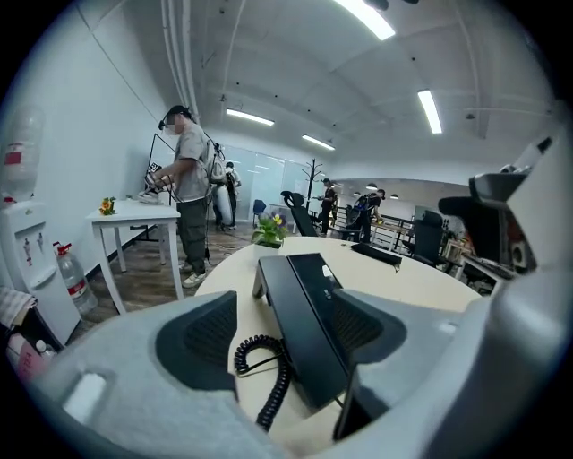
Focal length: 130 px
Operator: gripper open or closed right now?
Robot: Open
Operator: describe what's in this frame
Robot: A wide-angle view past a grey gripper with black pads shows a dark device with a curly cord on a round table, in an office-like room with several people, chairs and a water dispenser.
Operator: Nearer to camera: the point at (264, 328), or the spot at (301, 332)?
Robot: the spot at (301, 332)
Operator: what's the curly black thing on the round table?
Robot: It's a coiled cord, like the kind on a desk phone.
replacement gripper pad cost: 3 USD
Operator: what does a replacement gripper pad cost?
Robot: A replacement gripper pad costs 3 USD.
